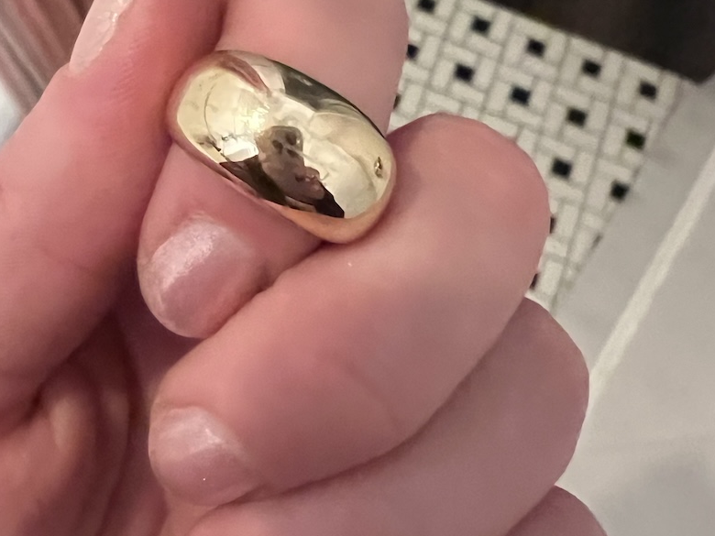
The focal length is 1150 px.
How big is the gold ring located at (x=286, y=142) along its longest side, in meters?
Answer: 0.021
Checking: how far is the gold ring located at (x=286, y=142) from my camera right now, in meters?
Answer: 0.100
